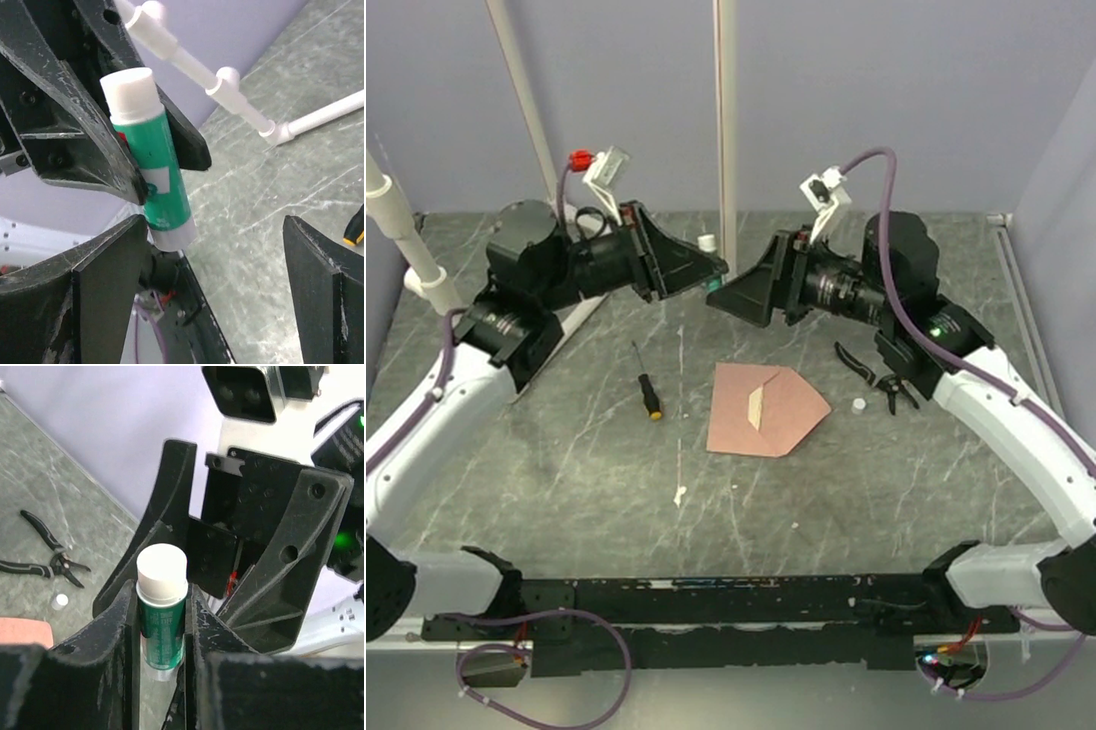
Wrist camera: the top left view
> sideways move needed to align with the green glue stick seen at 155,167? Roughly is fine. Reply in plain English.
The lateral shift required before the jaws line up with the green glue stick seen at 155,167 is 2 centimeters to the left.
